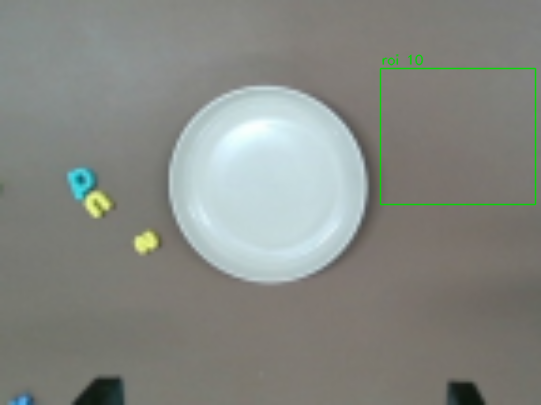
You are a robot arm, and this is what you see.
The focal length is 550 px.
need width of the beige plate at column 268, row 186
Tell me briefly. The estimated width of the beige plate at column 268, row 186 is 19.9 cm.
